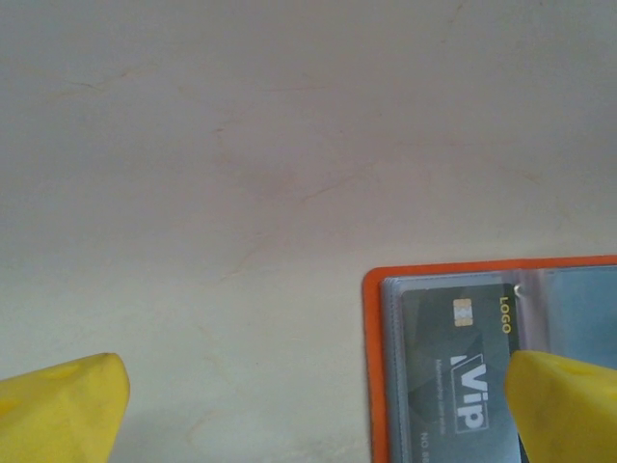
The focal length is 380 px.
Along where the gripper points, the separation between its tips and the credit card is 5.5 cm.
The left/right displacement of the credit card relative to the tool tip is 6.1 cm right.
